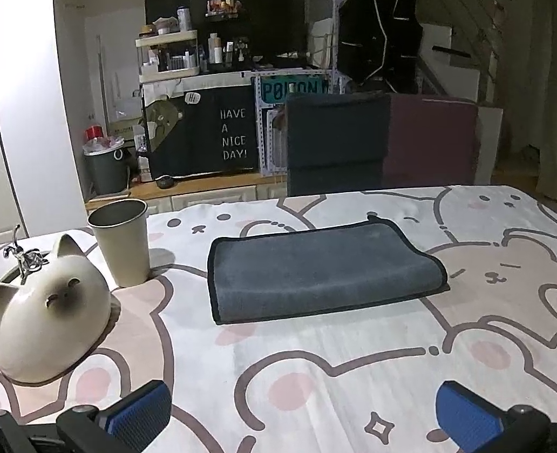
Prompt: I'd like the distance from the camera to the surface at (380, 448). Use a full sentence.
Response: The surface at (380, 448) is at a depth of 303 mm.

Prompt: Tell me the distance from the camera to the surface at (134, 340). Use a full sentence.
Response: The distance between the lens and the surface at (134, 340) is 440 mm.

Prompt: Estimate, in the real 3D scene, the distance from the surface at (134, 340) to the surface at (380, 448). Use a full sentence.
Response: In the real scene, the surface at (134, 340) and the surface at (380, 448) are separated by 299 mm, point to point.

Prompt: I'd like the distance from the camera to the surface at (305, 82). Use a full sentence.
Response: The scene depth at the surface at (305, 82) is 2112 mm.

Prompt: How far away from the viewer does the surface at (209, 90) sit? Use a full sentence.
Response: The camera is separated from the surface at (209, 90) by 2099 mm.

